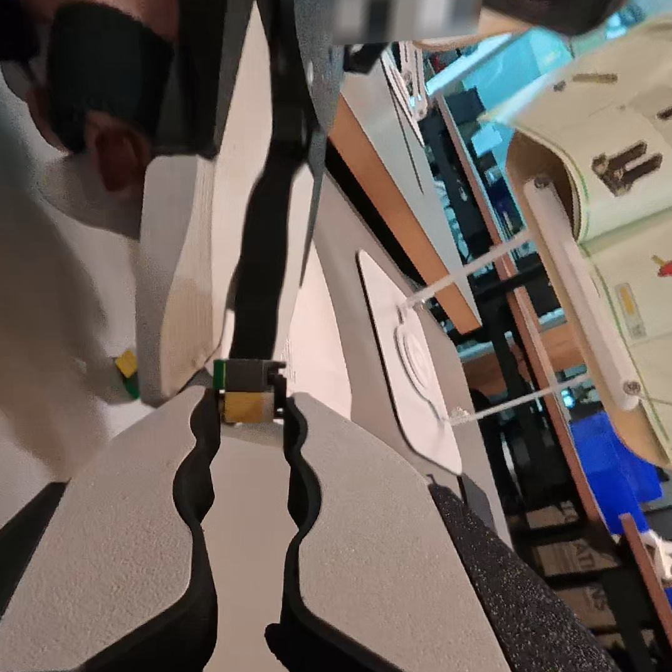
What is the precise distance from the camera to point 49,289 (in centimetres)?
17.4

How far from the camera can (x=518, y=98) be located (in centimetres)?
54.9

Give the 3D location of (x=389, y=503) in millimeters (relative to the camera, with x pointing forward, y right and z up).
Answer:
(88, 9, -30)

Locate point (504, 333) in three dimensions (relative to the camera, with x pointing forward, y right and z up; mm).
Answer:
(2165, 634, -17)

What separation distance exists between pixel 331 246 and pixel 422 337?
0.718 feet

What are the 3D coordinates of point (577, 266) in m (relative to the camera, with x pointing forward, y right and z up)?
(0.481, 0.193, 0.050)

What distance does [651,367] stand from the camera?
18.34 inches

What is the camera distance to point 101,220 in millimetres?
132

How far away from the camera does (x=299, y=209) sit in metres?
0.186

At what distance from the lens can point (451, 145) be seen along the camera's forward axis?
2963mm

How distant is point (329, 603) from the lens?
6.7cm

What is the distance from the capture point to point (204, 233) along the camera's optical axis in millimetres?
115

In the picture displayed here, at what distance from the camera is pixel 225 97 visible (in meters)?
0.117
